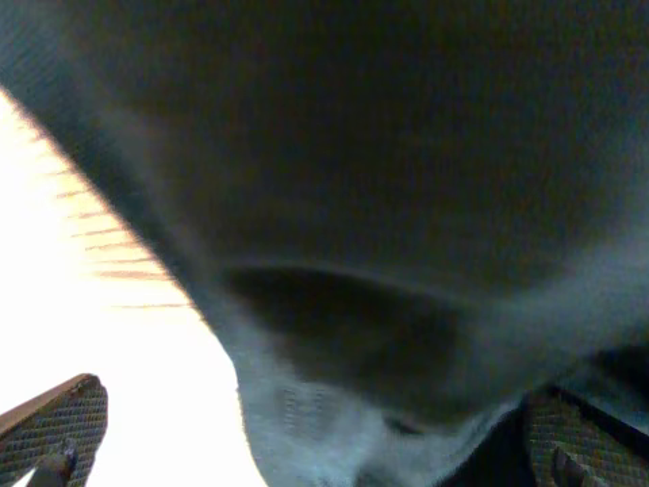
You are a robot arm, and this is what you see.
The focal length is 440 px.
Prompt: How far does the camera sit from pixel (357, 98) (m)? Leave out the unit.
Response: 0.076

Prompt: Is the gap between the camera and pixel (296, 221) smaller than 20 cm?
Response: yes

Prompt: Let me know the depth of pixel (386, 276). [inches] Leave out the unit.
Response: 3.8

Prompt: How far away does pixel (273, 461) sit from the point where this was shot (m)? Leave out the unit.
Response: 0.162

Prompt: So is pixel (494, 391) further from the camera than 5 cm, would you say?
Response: yes

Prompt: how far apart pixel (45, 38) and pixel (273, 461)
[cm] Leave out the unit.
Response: 14.8

